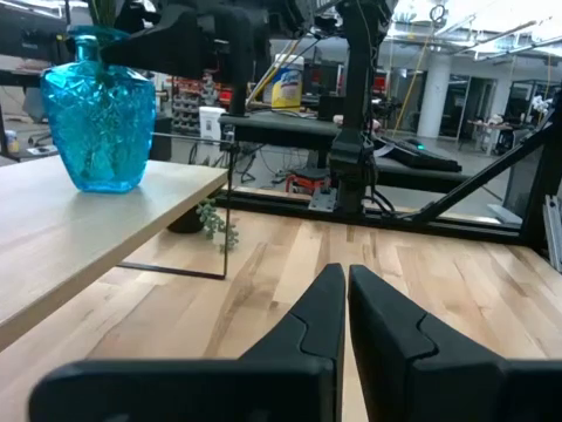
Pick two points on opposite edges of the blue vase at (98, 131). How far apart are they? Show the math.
Physical span: about 12.8 cm
Opposite edges: (98, 27), (98, 191)
Span in pixels = 191 - 27 = 164 px
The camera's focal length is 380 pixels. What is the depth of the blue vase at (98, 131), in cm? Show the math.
Depth = focal length * physical span / span in pixels = 380 * 12.8 / 164 = 29.7 cm
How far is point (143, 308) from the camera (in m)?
0.413
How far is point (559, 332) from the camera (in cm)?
46.0
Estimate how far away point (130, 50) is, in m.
0.298
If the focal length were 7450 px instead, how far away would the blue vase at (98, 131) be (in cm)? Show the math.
Depth = focal length * physical span / span in pixels = 7450 * 12.8 / 164 = 581.5 cm
